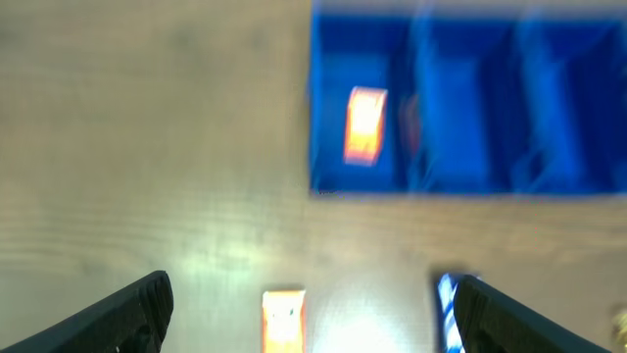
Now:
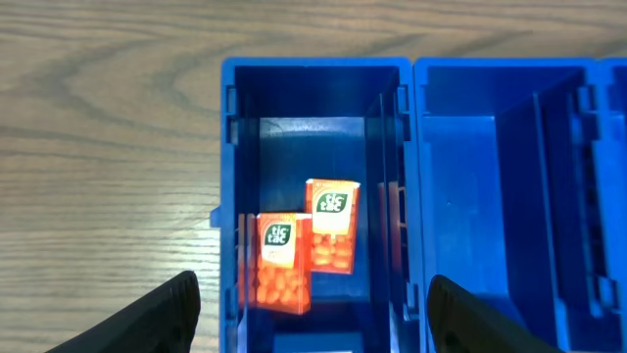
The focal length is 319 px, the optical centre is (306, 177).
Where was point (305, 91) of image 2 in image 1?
[350, 41]
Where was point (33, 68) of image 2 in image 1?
[163, 35]
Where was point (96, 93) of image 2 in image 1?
[204, 51]
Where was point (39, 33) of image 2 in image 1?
[167, 14]
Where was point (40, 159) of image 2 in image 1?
[165, 90]
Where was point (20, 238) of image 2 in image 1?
[149, 140]
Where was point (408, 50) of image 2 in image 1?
hidden
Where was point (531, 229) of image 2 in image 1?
[493, 134]
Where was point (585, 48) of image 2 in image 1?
hidden
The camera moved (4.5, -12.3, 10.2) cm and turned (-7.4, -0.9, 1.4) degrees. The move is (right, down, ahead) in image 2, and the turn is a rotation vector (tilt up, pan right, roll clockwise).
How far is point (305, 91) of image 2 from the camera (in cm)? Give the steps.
In image 1: (350, 41)
Lens distortion: small
Corrected for the turn = (350, 41) rotated by (7.4, 0.9, -1.4) degrees = (354, -12)
Parallax in y = -12 - 91 = -103 px
Pixels from centre = -12 - 177 = -189 px
Depth = (focal length × move down - pixels from centre × move ahead) / parallax = (319 × (-12.3) - (-189) × 10.2) / (-103) = (-3923.7 - (-1927.8)) / (-103) = -1995.9 / (-103) = 19.4 cm
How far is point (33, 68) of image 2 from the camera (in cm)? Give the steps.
In image 1: (163, 35)
Lens distortion: small
Corrected for the turn = (163, 35) rotated by (7.4, 0.9, -1.4) degrees = (155, -13)
Parallax in x = 155 - 33 = 122 px
Pixels from centre = 155 - 306 = -151 px
Depth = (focal length × move right - pixels from centre × move ahead) / parallax = (319 × 4.5 - (-151) × 10.2) / 122 = (1435.5 - (-1540.2)) / 122 = 2975.7 / 122 = 24.4 cm
